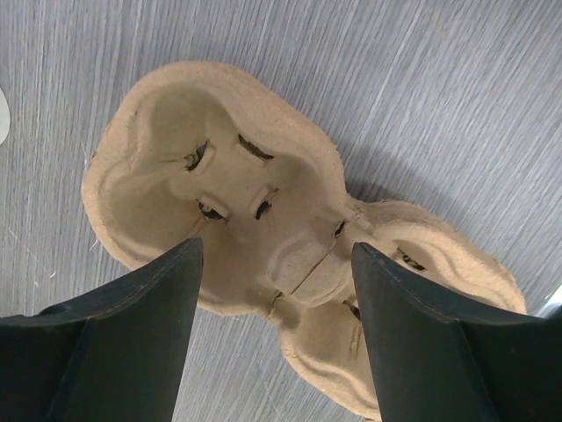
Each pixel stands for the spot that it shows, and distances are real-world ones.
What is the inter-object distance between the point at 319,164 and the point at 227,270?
0.070 m

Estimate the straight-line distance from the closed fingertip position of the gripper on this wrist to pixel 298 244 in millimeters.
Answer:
10

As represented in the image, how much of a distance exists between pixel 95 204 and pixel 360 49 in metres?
0.151

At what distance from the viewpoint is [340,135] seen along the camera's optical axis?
19.4 centimetres

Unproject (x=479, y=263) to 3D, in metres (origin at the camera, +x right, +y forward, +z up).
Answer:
(0.084, 0.146, -0.022)

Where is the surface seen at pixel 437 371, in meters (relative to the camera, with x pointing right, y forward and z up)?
(0.031, 0.069, -0.032)

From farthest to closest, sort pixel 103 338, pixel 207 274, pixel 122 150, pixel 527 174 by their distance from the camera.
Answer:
pixel 527 174 → pixel 207 274 → pixel 122 150 → pixel 103 338

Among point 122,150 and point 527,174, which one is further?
point 527,174

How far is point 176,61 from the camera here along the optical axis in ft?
0.622

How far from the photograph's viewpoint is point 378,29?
0.173 meters

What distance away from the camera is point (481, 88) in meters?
0.177

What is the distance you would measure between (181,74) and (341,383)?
0.531 ft

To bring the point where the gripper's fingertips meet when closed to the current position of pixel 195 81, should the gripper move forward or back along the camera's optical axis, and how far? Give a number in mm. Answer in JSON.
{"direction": "back", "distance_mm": 18}

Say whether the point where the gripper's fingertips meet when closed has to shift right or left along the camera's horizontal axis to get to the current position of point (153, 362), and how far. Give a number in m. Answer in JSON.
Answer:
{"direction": "left", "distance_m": 0.032}

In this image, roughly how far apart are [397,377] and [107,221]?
5.32 inches

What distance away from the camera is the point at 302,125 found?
0.136 metres

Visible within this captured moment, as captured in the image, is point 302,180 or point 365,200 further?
point 365,200

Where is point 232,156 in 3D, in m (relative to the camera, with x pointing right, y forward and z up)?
(-0.027, 0.182, 0.028)

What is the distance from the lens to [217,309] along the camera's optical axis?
16.3 centimetres

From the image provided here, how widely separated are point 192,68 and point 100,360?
10.6 centimetres

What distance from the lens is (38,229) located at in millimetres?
241

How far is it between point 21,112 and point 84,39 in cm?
6.5

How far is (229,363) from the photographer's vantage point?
26.6cm

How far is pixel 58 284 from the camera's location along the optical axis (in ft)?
0.844

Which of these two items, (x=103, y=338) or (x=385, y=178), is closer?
(x=103, y=338)

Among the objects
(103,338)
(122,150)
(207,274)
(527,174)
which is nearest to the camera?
(103,338)

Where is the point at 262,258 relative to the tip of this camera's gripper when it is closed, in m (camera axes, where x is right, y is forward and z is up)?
(-0.007, 0.013, -0.004)
